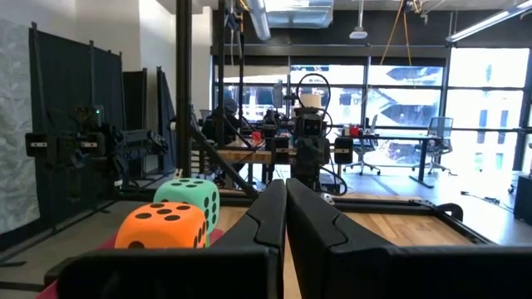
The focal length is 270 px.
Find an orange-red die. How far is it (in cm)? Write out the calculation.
Position in the image: (165, 224)
Endpoints: (122, 225), (205, 225)
Size in the image = 205 − 122 = 83 px
Physical size ≈ 8.9 cm
Distance from the camera = focal length × physical size / size in the image = 270 × 8.9 / 83 = 29.0 cm
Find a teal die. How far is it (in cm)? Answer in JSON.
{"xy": [193, 191], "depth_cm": 39.7}
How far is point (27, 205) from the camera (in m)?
2.278
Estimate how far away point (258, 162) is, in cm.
186.2
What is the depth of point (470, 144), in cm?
446.6
